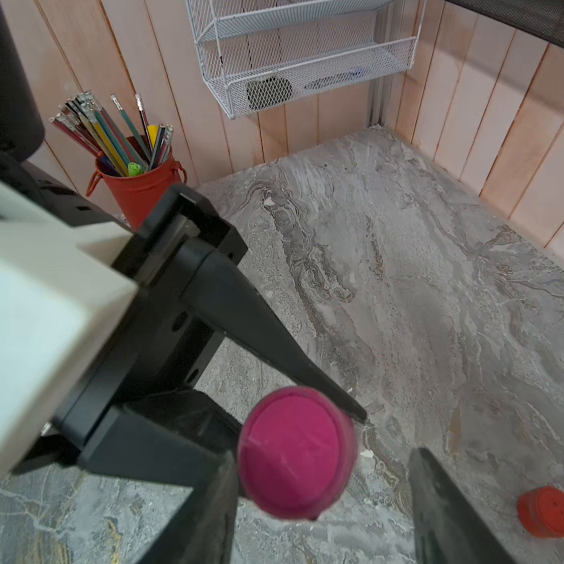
Check whether the width of the pink lid is under 6 centimetres. Answer in JSON.
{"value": true}
Give the depth of the pink lid relative to the camera. (in cm) Answer in JSON.
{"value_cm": 9.5}
